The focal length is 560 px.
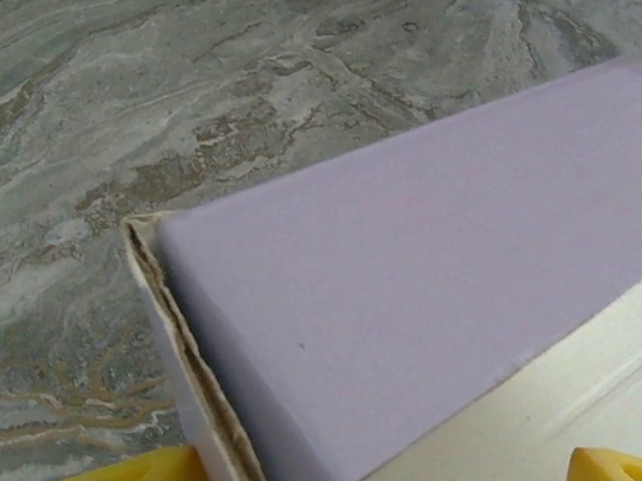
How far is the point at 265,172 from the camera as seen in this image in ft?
0.922

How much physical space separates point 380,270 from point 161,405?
0.155 metres

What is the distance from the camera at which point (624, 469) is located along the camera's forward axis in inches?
2.90

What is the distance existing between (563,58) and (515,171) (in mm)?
360

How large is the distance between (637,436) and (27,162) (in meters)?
0.290

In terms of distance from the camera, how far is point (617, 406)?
0.207m

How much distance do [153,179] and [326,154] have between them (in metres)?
0.086

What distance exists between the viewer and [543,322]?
6.2 cm

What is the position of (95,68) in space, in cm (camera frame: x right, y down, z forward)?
(-12.4, -9.5, 32.5)

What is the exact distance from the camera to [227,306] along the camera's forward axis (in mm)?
63

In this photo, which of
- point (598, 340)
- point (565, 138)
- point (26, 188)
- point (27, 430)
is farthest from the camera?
point (26, 188)

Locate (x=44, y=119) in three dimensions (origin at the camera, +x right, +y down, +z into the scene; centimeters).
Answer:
(-13.7, -6.0, 29.3)

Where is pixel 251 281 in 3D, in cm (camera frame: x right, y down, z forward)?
(-0.8, 0.5, 6.5)

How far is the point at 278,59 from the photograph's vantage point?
349 mm

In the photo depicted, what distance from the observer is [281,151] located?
0.962 feet

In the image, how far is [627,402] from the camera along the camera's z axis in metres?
0.208

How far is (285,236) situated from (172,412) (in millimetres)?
148

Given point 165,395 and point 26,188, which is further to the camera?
point 26,188

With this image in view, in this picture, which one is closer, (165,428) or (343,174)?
(343,174)

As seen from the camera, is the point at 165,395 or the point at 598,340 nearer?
the point at 165,395

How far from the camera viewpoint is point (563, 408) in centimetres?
20.5

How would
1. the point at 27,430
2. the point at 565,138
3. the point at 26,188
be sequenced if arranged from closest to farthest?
the point at 565,138 < the point at 27,430 < the point at 26,188

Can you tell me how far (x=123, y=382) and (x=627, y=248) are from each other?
0.590ft
